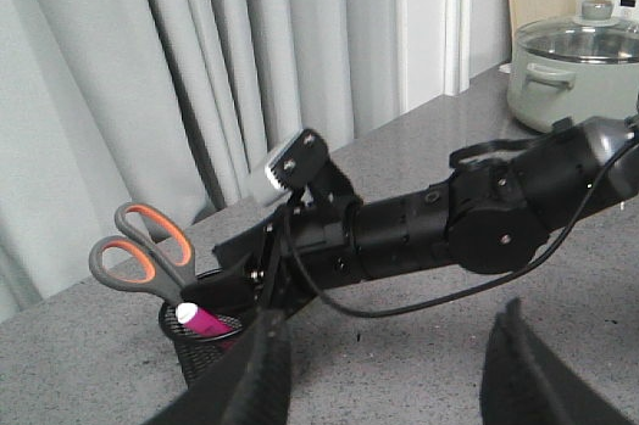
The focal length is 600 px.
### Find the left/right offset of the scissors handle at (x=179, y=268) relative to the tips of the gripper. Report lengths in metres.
Left: 0.155 metres

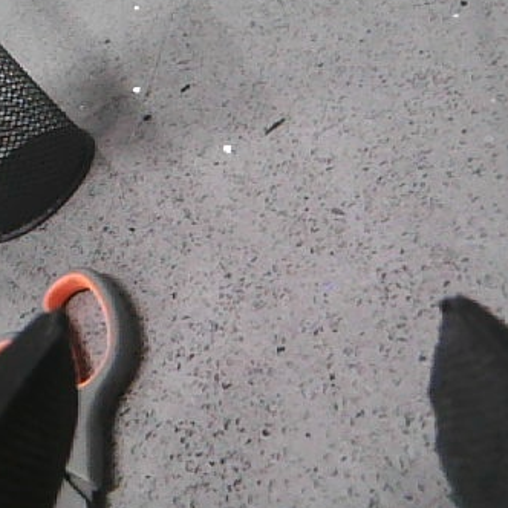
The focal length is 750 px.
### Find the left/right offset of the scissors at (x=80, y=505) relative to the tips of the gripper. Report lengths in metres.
Left: 0.058 metres

